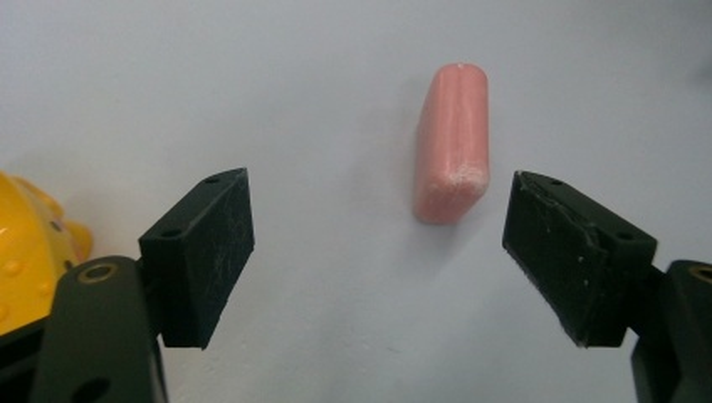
> how far away is the pink block near (452,143) from the camera in this shot
Tell me briefly.
175 mm from the camera.
> how far away is the spot at (167,198) from the camera in this shot
Tell me briefly.
218 mm from the camera.
> how far away is the spot at (150,296) from the camera in this shot
Tell me briefly.
70 mm from the camera.
